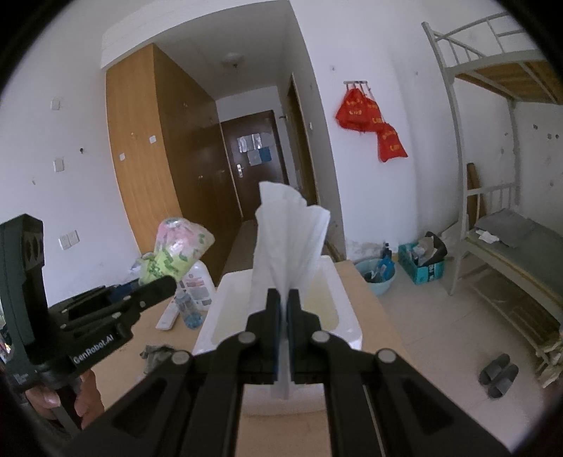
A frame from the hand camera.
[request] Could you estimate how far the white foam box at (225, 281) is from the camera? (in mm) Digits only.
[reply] 317
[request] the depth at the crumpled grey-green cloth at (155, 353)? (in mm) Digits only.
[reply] 343
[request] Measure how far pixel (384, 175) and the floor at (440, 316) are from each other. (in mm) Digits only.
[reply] 1116
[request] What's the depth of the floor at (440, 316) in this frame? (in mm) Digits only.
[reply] 1045
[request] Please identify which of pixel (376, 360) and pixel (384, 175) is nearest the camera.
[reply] pixel (376, 360)
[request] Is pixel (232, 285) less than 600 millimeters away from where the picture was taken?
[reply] yes
